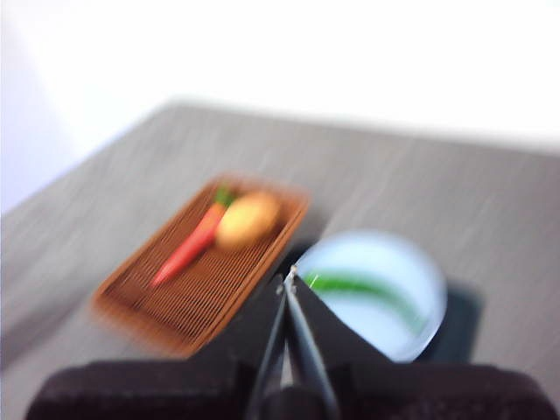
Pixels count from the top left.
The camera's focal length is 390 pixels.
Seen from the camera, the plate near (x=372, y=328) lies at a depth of 0.480 metres.
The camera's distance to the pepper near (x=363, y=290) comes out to 0.521 metres.
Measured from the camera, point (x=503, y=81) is 0.662 metres away.
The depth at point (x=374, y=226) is 0.610 metres.
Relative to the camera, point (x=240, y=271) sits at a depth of 0.559 metres.
